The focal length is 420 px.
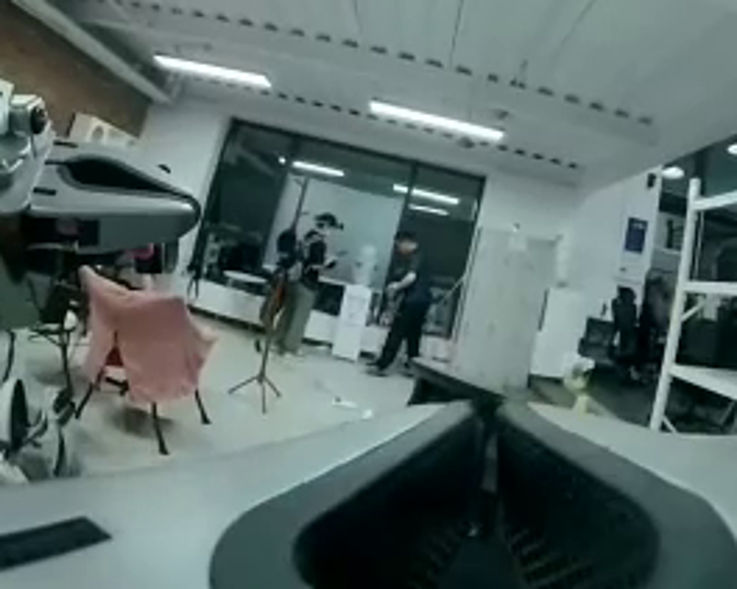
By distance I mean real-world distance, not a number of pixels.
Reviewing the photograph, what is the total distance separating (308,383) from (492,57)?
3.16 meters

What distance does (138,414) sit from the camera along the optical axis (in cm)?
256.9

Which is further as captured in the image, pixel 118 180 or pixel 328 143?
pixel 328 143

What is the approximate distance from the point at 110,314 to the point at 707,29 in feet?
11.36

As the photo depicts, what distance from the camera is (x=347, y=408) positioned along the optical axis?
3.53 meters

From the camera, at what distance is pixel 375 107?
3.37m

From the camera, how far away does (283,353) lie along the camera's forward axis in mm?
4695

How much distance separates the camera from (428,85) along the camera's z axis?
10.078 feet

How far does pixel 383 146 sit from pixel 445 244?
143.0 cm

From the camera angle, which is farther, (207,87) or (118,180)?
(207,87)

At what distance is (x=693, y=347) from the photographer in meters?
4.32

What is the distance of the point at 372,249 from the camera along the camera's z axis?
520.9 centimetres

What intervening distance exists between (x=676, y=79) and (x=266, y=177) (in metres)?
4.65

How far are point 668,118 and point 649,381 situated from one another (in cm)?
313.7

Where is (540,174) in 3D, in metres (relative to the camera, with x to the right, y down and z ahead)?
(2.044, -1.418, 4.644)

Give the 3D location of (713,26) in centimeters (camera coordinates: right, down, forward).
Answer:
(180.3, -139.6, 145.2)

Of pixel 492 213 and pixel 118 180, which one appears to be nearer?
pixel 118 180

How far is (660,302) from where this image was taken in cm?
449.8

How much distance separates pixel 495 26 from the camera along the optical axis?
2243 mm

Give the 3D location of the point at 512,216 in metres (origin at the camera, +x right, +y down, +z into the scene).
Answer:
(1.676, -0.895, 4.718)

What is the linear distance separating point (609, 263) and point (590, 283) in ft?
1.22
